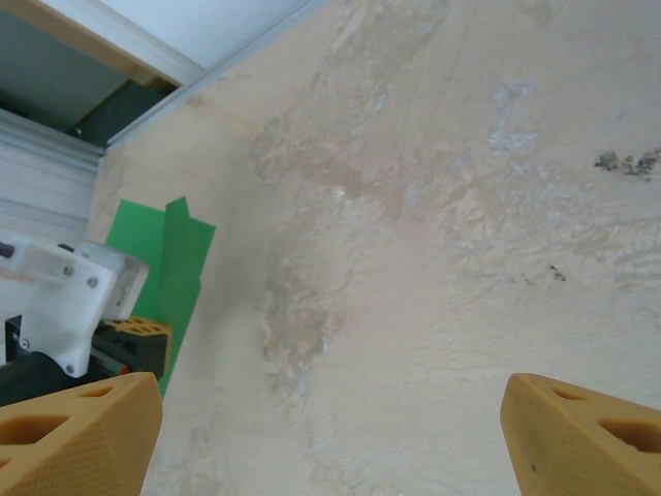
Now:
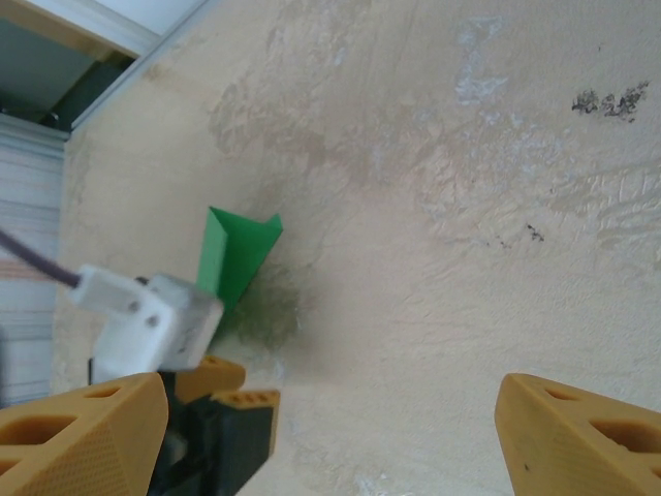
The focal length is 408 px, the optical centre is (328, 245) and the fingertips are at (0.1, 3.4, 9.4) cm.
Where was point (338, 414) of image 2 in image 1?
[359, 433]
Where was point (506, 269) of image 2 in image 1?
[529, 304]
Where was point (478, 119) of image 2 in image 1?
[508, 168]
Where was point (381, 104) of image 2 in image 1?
[418, 148]
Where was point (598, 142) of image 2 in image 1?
[618, 196]
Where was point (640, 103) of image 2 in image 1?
[656, 166]
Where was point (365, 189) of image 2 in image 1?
[398, 223]
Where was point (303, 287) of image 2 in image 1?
[331, 310]
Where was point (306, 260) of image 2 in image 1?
[336, 285]
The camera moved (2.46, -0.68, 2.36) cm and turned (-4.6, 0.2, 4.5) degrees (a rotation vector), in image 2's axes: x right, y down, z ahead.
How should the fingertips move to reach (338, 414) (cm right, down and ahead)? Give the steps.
In image 1: (359, 433)
Lens distortion: small
Corrected for the turn = (359, 433) rotated by (4.6, -0.2, -4.5) degrees = (370, 392)
Shift in x = 370 - 338 = 32 px
Pixels from centre = 370 - 328 = 42 px
Depth = (focal length × move right - pixels from centre × move ahead) / shift = (408 × 2.46 - 42 × 2.36) / 32 = (1003.68 - 99.12) / 32 = 904.56 / 32 = 28.3 cm
Right of the camera = (x - centre x) × depth / focal length = (338 - 328) × 28.3 / 408 = 0.7 cm
Down from the camera = (y - centre y) × depth / focal length = (414 - 245) × 28.3 / 408 = 11.7 cm
From the fingertips = (right, down, depth) - fingertips = (0.7, 11.7, 28.3) - (0.1, 3.4, 9.4) = (0.6, 8.3, 18.9) cm
Would the fingertips close on that exact spot? no
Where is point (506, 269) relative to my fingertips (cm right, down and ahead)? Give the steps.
In image 1: (529, 304)
Lens distortion: small
Corrected for the turn = (529, 304) rotated by (4.6, -0.2, -4.5) degrees = (529, 255)
Shift in x = 529 - 506 = 23 px
Pixels from centre = 529 - 328 = 201 px
Depth = (focal length × move right - pixels from centre × move ahead) / shift = (408 × 2.46 - 201 × 2.36) / 23 = (1003.68 - 474.36) / 23 = 529.32 / 23 = 23.0 cm
Right of the camera = (x - centre x) × depth / focal length = (506 - 328) × 23.0 / 408 = 10.0 cm
Down from the camera = (y - centre y) × depth / focal length = (269 - 245) × 23.0 / 408 = 1.4 cm
From the fingertips = (right, down, depth) - fingertips = (10.0, 1.4, 23.0) - (0.1, 3.4, 9.4) = (9.9, -2.0, 13.6) cm
Would the fingertips close on that exact spot? no
